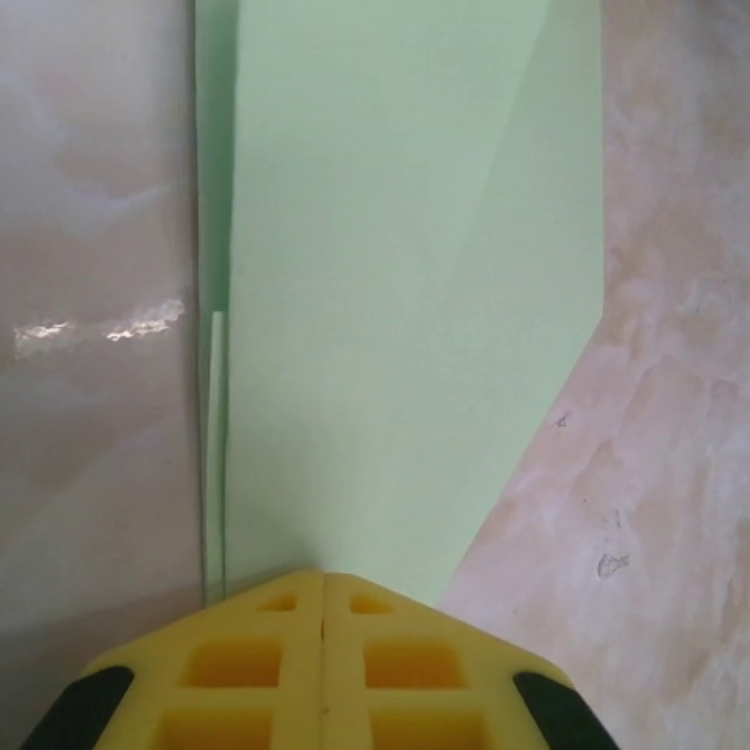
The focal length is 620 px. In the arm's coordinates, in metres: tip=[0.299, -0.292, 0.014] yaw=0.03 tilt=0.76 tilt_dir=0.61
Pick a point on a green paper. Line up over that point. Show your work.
Green paper: at (417, 250)
Going straight down, the gripper lands at: (310, 596)
Offset right in the image ≈ 0.021 m
Offset up in the image ≈ 0.055 m
Image right, in the arm's axes = (cos(yaw), sin(yaw)) = (cos(0.03), sin(0.03)) = (1.000, 0.030)
Image up, in the arm's axes = (-sin(yaw), cos(yaw)) = (-0.030, 1.000)
Move = offset right · image right + offset up · image up = 0.021 · (1.000, 0.030) + 0.055 · (-0.030, 1.000) = (0.019, 0.056) m
Target = tip + move = (0.299, -0.292) + (0.019, 0.056) = (0.318, -0.236) m
Distance to move = √(0.019² + 0.056²) = 0.059 m
Lined up before the move (within 0.02 m)? 0.059 ≥ 0.02, so no
